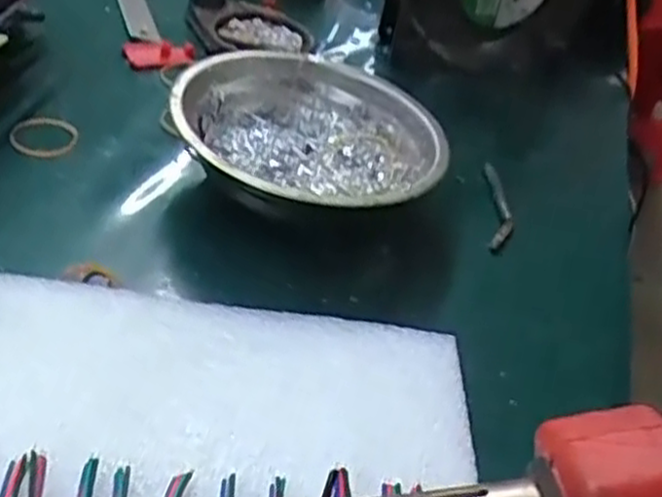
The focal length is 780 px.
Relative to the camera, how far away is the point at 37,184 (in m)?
0.361

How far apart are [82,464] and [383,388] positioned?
0.108 meters

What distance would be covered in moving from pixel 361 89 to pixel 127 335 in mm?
201

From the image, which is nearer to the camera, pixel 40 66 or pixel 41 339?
pixel 41 339

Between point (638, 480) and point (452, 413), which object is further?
point (452, 413)

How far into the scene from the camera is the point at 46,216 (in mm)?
349

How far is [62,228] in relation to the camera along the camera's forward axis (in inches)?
13.62

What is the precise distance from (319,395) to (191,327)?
2.18 inches

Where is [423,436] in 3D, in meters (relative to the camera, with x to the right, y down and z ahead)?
(0.032, 0.065, 0.272)

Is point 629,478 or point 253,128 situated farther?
point 253,128

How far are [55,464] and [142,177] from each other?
172 mm

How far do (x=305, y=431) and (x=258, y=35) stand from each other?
1.035 feet

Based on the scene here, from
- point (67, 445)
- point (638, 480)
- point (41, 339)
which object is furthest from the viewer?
point (41, 339)

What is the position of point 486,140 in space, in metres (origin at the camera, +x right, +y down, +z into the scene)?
(0.115, -0.080, 0.586)

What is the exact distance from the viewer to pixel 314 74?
419mm

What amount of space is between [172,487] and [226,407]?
36 millimetres

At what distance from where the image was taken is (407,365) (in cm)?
29.6

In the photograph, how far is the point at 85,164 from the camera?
378 millimetres

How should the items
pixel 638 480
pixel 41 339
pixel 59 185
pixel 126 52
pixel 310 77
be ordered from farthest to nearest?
pixel 126 52, pixel 310 77, pixel 59 185, pixel 41 339, pixel 638 480

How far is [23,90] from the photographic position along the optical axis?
0.424m

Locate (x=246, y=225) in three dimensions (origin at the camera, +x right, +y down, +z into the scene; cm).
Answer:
(-3.8, -1.0, 34.7)

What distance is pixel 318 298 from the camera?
335 mm

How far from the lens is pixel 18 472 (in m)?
0.230
